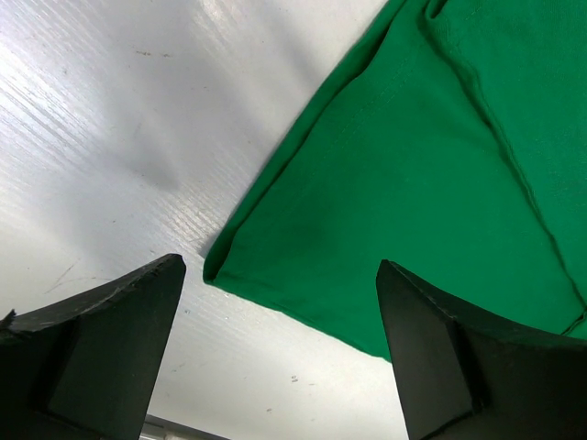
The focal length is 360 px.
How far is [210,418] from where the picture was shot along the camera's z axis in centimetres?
27.4

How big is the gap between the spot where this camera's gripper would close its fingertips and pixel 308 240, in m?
0.06

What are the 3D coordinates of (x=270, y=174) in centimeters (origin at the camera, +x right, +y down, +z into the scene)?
(-1.1, -2.4, 17.7)

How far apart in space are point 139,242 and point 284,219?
0.242 ft

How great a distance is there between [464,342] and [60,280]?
180mm

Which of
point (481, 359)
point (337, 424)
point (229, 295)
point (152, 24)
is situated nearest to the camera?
point (481, 359)

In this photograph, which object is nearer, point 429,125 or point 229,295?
point 429,125

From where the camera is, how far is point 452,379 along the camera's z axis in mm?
79

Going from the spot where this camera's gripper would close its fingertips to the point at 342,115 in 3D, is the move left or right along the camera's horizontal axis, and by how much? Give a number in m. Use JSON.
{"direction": "right", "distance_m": 0.029}

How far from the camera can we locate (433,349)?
0.296 ft

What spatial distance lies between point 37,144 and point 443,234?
22.4 centimetres

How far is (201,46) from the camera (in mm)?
138

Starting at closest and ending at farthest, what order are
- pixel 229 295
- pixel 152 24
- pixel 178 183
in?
pixel 152 24 < pixel 178 183 < pixel 229 295

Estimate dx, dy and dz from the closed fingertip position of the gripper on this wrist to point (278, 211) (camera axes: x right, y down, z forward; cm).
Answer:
(-0.2, -2.3, 4.0)

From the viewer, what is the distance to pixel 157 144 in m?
0.15

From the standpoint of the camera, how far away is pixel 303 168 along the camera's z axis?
0.18 metres

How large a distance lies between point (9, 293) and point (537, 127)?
29.2cm

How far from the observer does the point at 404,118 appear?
0.18 m

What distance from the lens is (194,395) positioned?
0.25m

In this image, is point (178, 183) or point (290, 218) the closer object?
point (178, 183)

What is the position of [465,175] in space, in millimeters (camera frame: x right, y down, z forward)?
(102, -28, 212)

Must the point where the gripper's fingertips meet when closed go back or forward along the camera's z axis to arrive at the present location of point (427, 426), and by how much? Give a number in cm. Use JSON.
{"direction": "back", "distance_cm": 5.6}

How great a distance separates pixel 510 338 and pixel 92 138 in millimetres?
156

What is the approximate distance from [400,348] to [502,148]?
151 millimetres

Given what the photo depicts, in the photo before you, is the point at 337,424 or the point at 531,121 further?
the point at 337,424

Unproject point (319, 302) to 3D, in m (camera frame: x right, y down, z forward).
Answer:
(0.017, 0.052, 0.238)

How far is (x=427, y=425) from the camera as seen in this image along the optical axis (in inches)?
3.67
